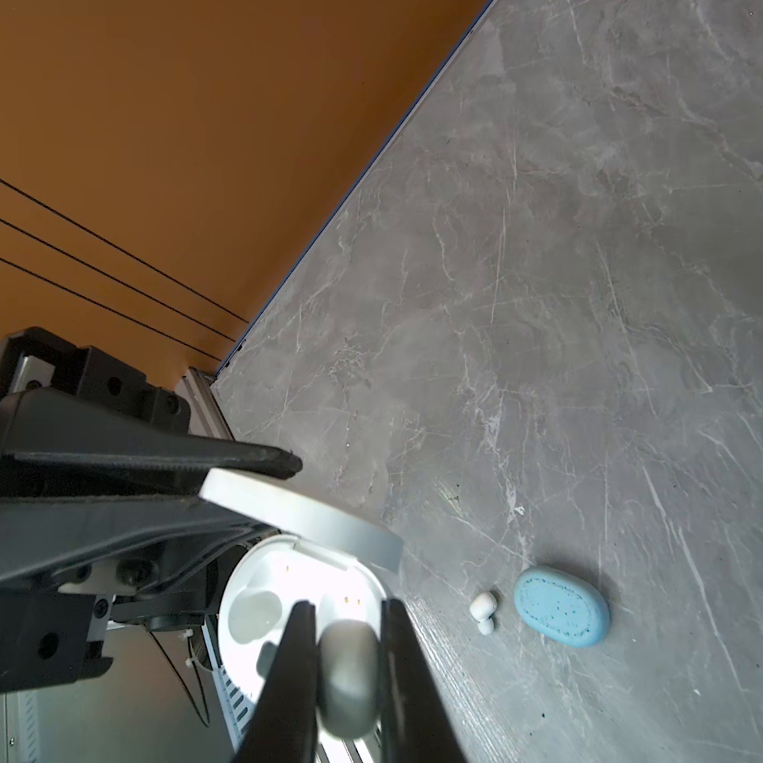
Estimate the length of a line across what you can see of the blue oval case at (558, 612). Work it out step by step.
Actual size ≈ 4.1 cm
Opposite edges: (548, 636), (574, 577)
Size in the image = √((574 - 548)² + (636 - 577)²) = 64 px
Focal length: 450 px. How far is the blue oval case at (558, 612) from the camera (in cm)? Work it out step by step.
Distance = focal length × actual size / size in the image = 450 × 4.1 / 64 = 28.8 cm
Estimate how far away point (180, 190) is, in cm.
54.4
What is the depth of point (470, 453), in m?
0.40
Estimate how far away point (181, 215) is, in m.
0.56
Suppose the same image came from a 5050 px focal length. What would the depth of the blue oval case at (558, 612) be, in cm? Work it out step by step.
Distance = focal length × actual size / size in the image = 5050 × 4.1 / 64 = 323.5 cm
